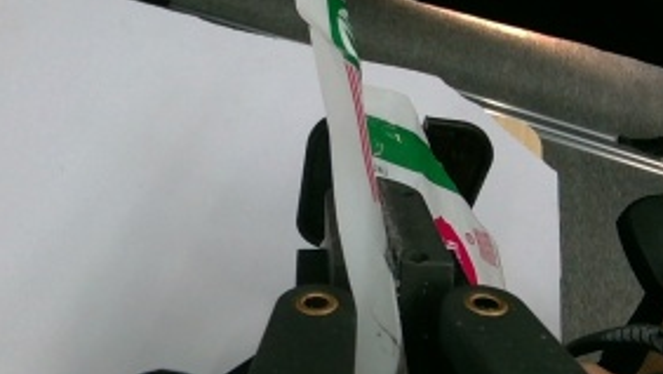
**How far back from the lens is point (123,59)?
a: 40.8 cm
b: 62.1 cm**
a: 40.8 cm

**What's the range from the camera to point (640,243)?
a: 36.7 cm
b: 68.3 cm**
a: 36.7 cm

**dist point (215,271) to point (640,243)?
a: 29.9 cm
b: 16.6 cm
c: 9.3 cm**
a: 29.9 cm

